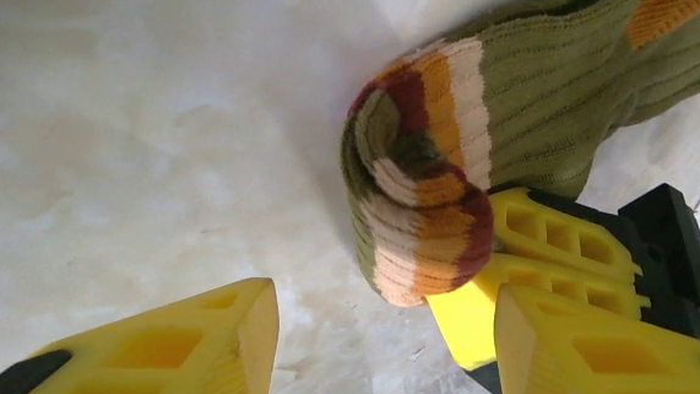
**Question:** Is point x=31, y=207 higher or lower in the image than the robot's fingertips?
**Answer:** In the image, point x=31, y=207 appears higher than the robot's fingertips.

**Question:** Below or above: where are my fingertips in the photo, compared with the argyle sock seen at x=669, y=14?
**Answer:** The fingertips appear below the argyle sock seen at x=669, y=14 in the photo.

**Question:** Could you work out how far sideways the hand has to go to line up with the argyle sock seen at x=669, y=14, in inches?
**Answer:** The left-right offset of the argyle sock seen at x=669, y=14 with respect to the end effector is 3.3 in right.

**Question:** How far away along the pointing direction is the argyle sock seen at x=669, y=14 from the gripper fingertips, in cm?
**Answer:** Looking down the gripper's axis, the fingertips are behind the argyle sock seen at x=669, y=14 by 7.6 cm.

